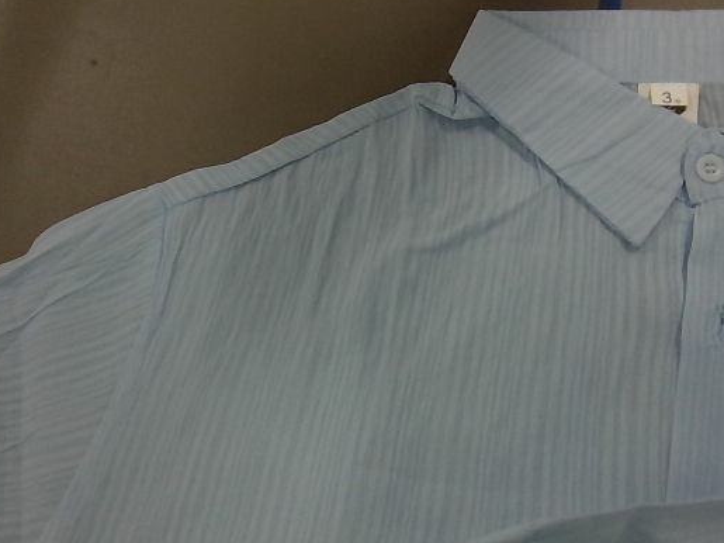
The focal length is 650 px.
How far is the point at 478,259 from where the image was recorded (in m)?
0.282

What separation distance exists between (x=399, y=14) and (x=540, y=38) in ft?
0.250

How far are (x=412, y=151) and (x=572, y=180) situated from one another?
7.5 centimetres

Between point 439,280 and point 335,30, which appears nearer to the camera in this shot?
point 439,280

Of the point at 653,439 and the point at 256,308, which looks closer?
the point at 653,439

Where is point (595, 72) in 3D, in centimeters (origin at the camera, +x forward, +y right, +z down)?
(29.0, 10.6, -9.1)

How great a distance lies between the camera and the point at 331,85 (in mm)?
330

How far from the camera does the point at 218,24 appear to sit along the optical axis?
1.182 ft

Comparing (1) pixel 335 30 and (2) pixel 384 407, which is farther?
(1) pixel 335 30

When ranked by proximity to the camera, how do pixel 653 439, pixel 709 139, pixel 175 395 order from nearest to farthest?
pixel 653 439 → pixel 709 139 → pixel 175 395

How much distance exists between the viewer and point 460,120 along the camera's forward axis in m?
0.304

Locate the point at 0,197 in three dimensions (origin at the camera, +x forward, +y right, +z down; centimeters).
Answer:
(35.8, -19.5, -4.0)

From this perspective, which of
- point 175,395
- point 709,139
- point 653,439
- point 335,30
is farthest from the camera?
point 335,30

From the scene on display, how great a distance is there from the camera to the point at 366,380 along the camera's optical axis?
0.278 meters

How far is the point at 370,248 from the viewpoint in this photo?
29.6 centimetres

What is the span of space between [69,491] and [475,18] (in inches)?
11.33

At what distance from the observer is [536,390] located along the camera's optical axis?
26.0cm

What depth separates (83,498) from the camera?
0.292 meters

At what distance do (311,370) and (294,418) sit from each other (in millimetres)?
21

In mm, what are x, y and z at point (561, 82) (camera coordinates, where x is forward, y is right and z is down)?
(291, 91, -86)

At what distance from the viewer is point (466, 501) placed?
0.253m

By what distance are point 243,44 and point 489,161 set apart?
15.4 cm

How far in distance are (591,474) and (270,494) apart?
128 mm
